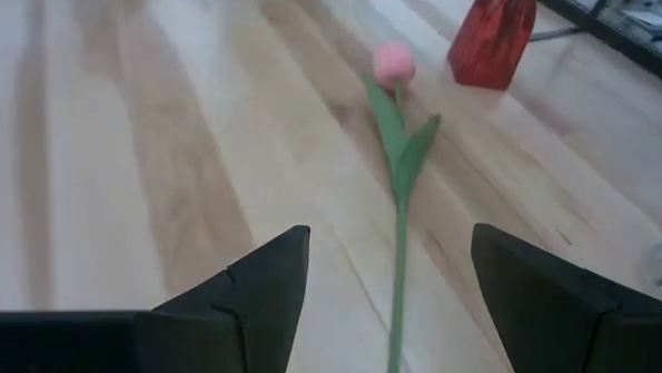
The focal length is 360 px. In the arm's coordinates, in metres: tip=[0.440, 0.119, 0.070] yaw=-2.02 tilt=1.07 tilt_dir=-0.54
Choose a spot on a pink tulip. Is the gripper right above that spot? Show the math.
Pink tulip: pixel (394, 66)
Where the gripper would land: (346, 328)
Offset right in the image ≈ 0.032 m
Offset up in the image ≈ 0.206 m
Image right, in the arm's axes = (cos(yaw), sin(yaw)) = (cos(-2.02), sin(-2.02)) = (-0.434, -0.901)
Image up, in the arm's axes = (-sin(yaw), cos(yaw)) = (0.901, -0.434)
Move = offset right × image right + offset up × image up = 0.032 × (-0.434, -0.901) + 0.206 × (0.901, -0.434) = (0.172, -0.118) m
Target = tip + move = (0.440, 0.119) + (0.172, -0.118) = (0.612, 0.001) m
Distance to move = √(0.172² + (-0.118)²) = 0.209 m
Lined up (within 0.02 m)? 0.209 ≥ 0.02, so no
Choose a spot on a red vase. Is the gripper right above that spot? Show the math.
Red vase: pixel (487, 46)
Where the gripper would land: (346, 328)
Offset right in the image ≈ 0.114 m
Offset up in the image ≈ 0.235 m
Image right, in the arm's axes = (cos(yaw), sin(yaw)) = (cos(-2.02), sin(-2.02)) = (-0.434, -0.901)
Image up, in the arm's axes = (-sin(yaw), cos(yaw)) = (0.901, -0.434)
Move = offset right × image right + offset up × image up = 0.114 × (-0.434, -0.901) + 0.235 × (0.901, -0.434) = (0.162, -0.205) m
Target = tip + move = (0.440, 0.119) + (0.162, -0.205) = (0.602, -0.086) m
Distance to move = √(0.162² + (-0.205)²) = 0.261 m
Lined up (within 0.02 m)? 0.261 ≥ 0.02, so no
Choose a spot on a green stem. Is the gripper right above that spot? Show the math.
Green stem: pixel (398, 283)
Where the gripper would land: (346, 328)
Offset right in the image ≈ 0.028 m
Offset up in the image ≈ 0.025 m
Image right, in the arm's axes = (cos(yaw), sin(yaw)) = (cos(-2.02), sin(-2.02)) = (-0.434, -0.901)
Image up, in the arm's axes = (-sin(yaw), cos(yaw)) = (0.901, -0.434)
Move = offset right × image right + offset up × image up = 0.028 × (-0.434, -0.901) + 0.025 × (0.901, -0.434) = (0.010, -0.036) m
Target = tip + move = (0.440, 0.119) + (0.010, -0.036) = (0.450, 0.083) m
Distance to move = √(0.010² + (-0.036)²) = 0.037 m
Lined up (within 0.02 m)? 0.037 ≥ 0.02, so no
